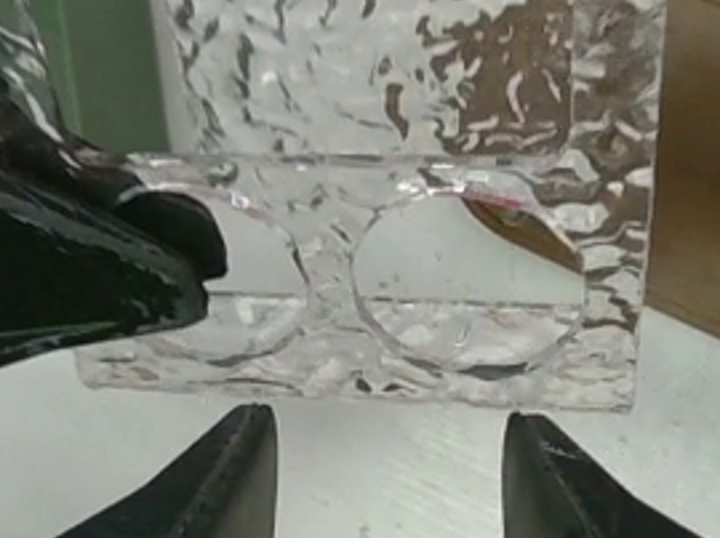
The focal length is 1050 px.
For pixel (110, 440) versus pixel (54, 70), the deeper object is pixel (110, 440).
In the real scene, pixel (172, 179) and pixel (686, 294) are separated by 21.6 cm, point to point.
Seen from the camera, of pixel (49, 222) and pixel (686, 294) the further one is pixel (686, 294).
From the viewpoint of this photo, pixel (700, 41) is 32.9 cm away.
From the lens, pixel (172, 179) is about 16.0 cm away.
Pixel (9, 312) has a depth from the camera of 16.8 cm.
